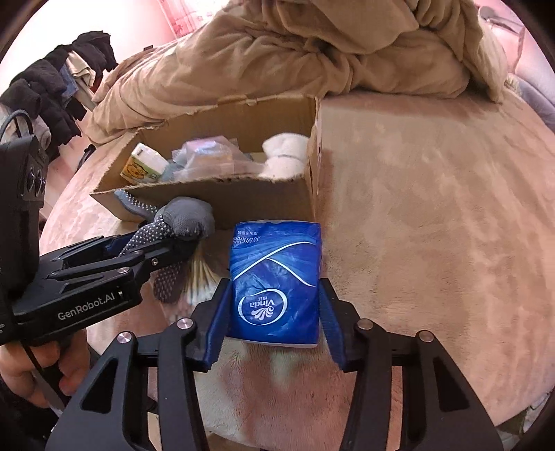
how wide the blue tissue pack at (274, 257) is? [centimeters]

4.7 centimeters.

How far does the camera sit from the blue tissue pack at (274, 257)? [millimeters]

118 millimeters.

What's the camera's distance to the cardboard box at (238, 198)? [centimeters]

14.3 centimeters.

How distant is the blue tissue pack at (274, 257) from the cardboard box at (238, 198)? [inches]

2.0 inches.

